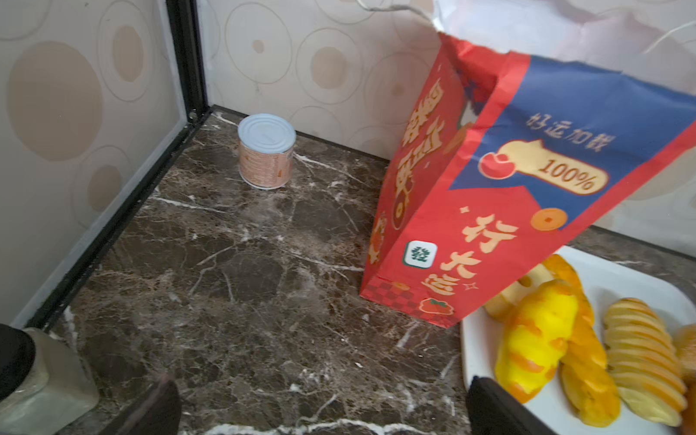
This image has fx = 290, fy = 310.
Prompt: How much more remote from the camera is the spot at column 123, row 33 than the spot at column 234, row 424? Use a full sentence.
Response: The distance from the camera to the spot at column 123, row 33 exceeds that to the spot at column 234, row 424 by 9.0 cm.

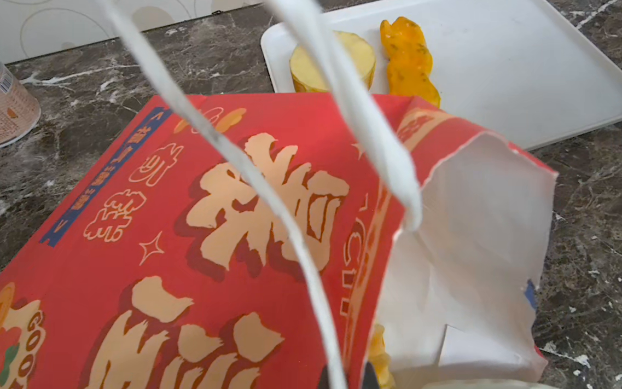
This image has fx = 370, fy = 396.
Prompt: How much more remote from the camera is the spot at column 617, row 164 than the spot at column 41, row 305? Use a full sentence.
Response: The distance from the camera to the spot at column 617, row 164 exceeds that to the spot at column 41, row 305 by 14.2 cm.

